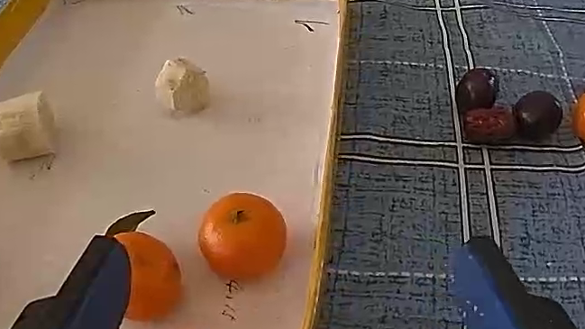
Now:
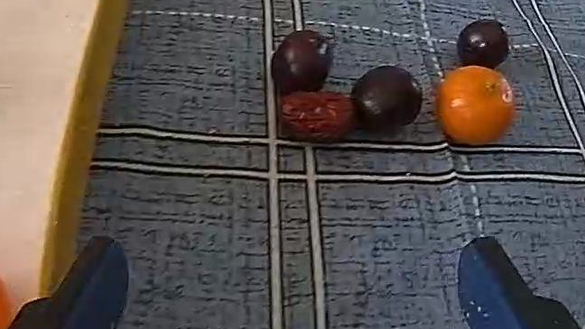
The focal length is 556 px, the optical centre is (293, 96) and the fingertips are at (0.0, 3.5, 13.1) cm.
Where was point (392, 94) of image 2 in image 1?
[541, 110]
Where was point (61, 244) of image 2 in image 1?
[326, 202]
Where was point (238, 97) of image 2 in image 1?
[433, 116]
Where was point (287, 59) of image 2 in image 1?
[467, 88]
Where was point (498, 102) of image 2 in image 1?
out of view
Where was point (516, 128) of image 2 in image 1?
out of view
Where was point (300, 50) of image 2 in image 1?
[476, 81]
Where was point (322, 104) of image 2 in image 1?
[494, 116]
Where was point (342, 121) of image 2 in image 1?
[508, 127]
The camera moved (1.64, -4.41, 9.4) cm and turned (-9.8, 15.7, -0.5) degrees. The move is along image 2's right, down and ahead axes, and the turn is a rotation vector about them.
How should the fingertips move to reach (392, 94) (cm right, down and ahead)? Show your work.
Match in image 1: (541, 110)
Lens distortion: large, but it has little effect on this depth
Corrected for the turn = (541, 110) rotated by (9.8, -15.7, 0.5) degrees = (376, 18)
Parallax in y = 18 - 94 = -76 px
Pixels from centre = 18 - 96 = -78 px
Depth = (focal length * move down - pixels from centre * move ahead) / parallax = (556 * (-4.41) - (-78) * 9.4) / (-76) = (-2451.96 - (-733.2)) / (-76) = -1718.76 / (-76) = 22.6 cm
Right of the camera = (x - centre x) * depth / focal length = (392 - 293) * 22.6 / 556 = 4.0 cm
Down from the camera = (y - centre y) * depth / focal length = (94 - 96) * 22.6 / 556 = -0.1 cm
From the fingertips = (right, down, depth) - fingertips = (4.0, -0.1, 22.6) - (0.0, 3.5, 13.1) = (4.0, -3.6, 9.5) cm
Is that point where the fingertips would close? no
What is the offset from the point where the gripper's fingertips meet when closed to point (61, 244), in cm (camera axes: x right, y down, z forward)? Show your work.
Match in image 1: (326, 202)
Lens distortion: too large to triangulate
Depth: about 14.3 cm
Right of the camera: about -6.5 cm
Down from the camera: about 4.2 cm
From the fingertips = (right, down, depth) - fingertips = (-6.5, 4.2, 14.3) - (0.0, 3.5, 13.1) = (-6.5, 0.7, 1.2) cm
Is that point where the fingertips would close? no
